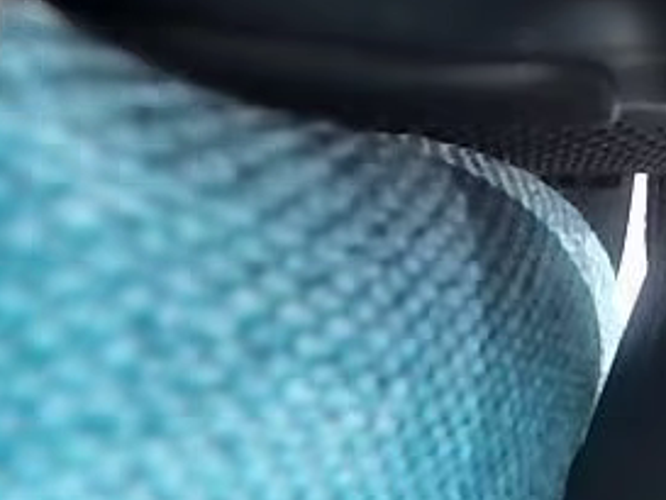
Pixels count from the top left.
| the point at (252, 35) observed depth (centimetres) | 6.9 |
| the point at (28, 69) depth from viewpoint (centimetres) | 7.0 |
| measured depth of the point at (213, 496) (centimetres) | 7.8 |
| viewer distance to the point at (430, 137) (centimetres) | 9.3 |
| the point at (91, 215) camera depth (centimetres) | 7.1 |
